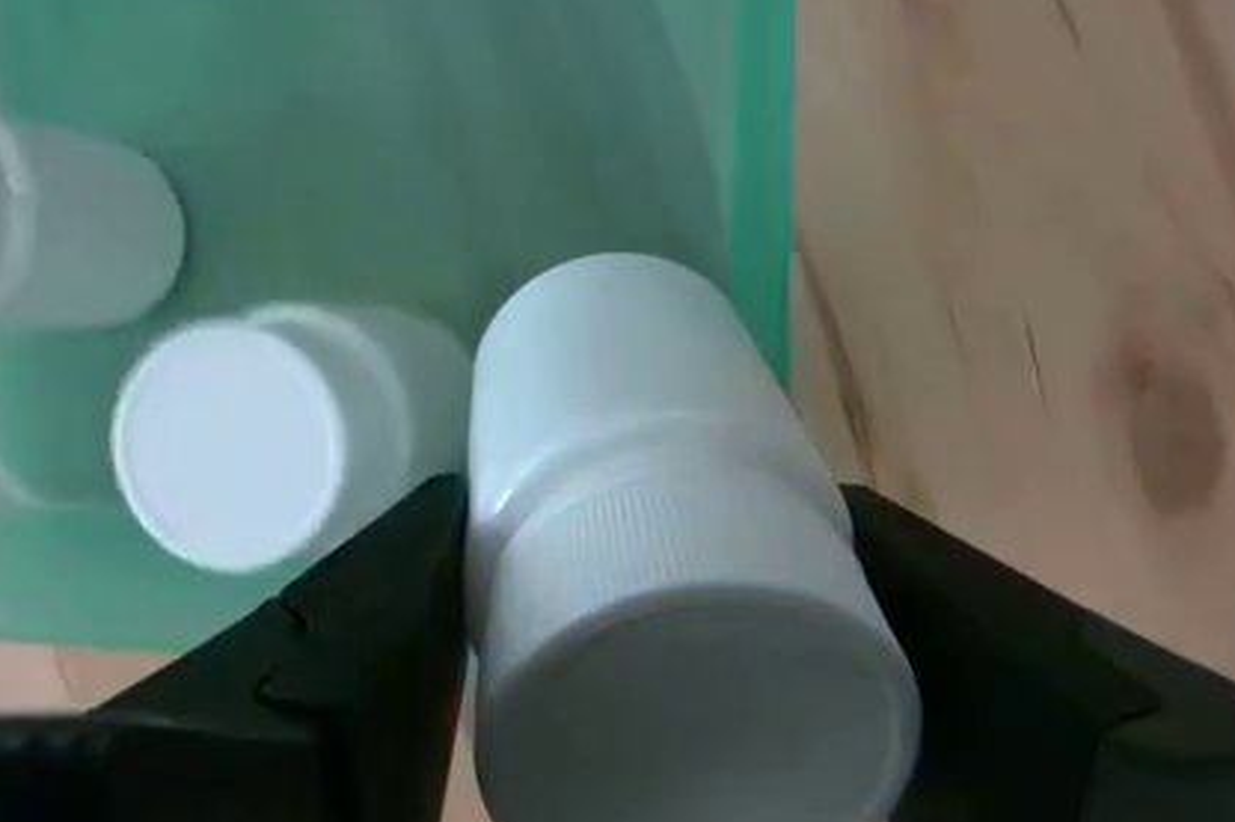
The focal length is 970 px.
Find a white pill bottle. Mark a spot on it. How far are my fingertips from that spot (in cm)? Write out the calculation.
Where the fingertips would meet: pixel (663, 535), depth: about 11.0 cm
White pill bottle: pixel (675, 600), depth: about 7.1 cm
Ahead = object depth - fingertip depth = 7.1 - 11.0 = -3.9 cm
Right of the fingertips: about -0.3 cm
Down from the fingertips: about -0.2 cm
Distance = sqrt(ahead^2 + right^2 + down^2) = sqrt((-3.9)^2 + (-0.3)^2 + (-0.2)^2) = 3.9 cm
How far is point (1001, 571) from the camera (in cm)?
8.2
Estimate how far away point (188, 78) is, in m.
0.230
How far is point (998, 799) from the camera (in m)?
0.071
